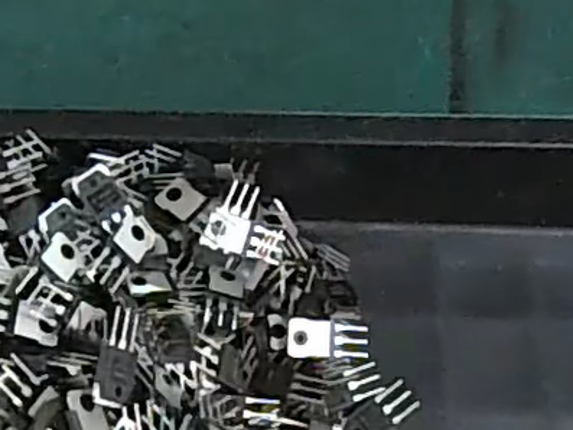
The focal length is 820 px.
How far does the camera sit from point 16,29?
0.44m

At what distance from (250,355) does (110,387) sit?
0.222 ft

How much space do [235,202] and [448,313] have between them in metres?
0.11

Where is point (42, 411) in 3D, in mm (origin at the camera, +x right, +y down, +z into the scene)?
(-85, 69, 284)

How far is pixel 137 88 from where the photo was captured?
0.43 m

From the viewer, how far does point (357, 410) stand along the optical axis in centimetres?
35.5

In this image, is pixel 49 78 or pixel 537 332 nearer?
pixel 537 332

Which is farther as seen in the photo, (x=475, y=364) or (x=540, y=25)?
(x=540, y=25)

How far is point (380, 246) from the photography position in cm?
38.7

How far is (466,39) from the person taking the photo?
0.45m

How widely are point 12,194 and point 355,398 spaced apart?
16.7 cm

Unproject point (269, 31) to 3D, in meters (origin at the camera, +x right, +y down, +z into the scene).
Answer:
(-0.010, -0.101, 0.451)

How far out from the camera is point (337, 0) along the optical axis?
457 millimetres

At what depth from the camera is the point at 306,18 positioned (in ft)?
1.49

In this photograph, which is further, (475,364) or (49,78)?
(49,78)

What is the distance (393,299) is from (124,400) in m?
0.14

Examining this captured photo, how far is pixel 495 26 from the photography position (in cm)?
45.7

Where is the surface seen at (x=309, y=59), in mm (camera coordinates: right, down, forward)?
(12, -83, 443)

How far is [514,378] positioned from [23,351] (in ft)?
0.68

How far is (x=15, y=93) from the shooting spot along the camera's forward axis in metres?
0.42

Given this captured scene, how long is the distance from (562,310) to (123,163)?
0.21 metres
